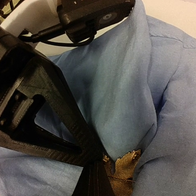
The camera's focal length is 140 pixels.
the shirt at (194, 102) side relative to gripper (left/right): Right.
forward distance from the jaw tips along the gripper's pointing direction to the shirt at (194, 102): 0.8 inches.
